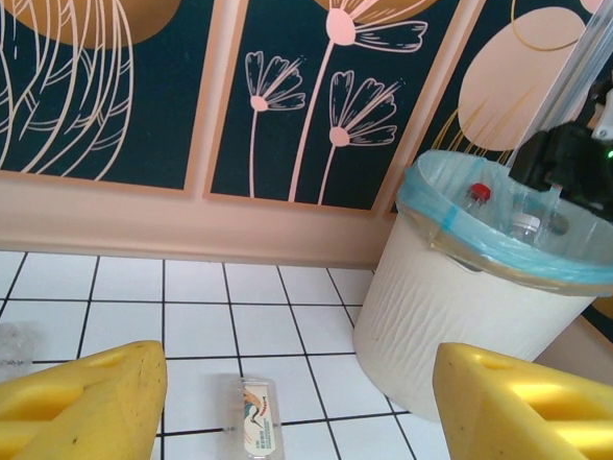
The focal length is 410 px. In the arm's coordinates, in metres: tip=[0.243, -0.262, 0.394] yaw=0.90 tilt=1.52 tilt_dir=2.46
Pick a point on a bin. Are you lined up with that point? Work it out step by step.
Bin: pixel (452, 282)
Spot straight below the gripper: below the picture
Error right in the picture ≈ 0.226 m
Error up in the picture ≈ 0.293 m
Picture right, in the arm's axes = (cos(yaw), sin(yaw)) = (cos(0.90), sin(0.90)) = (0.622, 0.783)
Picture up, in the arm's axes = (-sin(yaw), cos(yaw)) = (-0.783, 0.622)
Move = error right × picture right + error up × picture up = 0.226 × (0.622, 0.783) + 0.293 × (-0.783, 0.622) = (-0.089, 0.359) m
New position = tip + move = (0.243, -0.262) + (-0.089, 0.359) = (0.154, 0.097) m
Distance to move = √((-0.089)² + 0.359²) = 0.370 m
Lined up (within 0.02 m)? 0.370 ≥ 0.02, so no
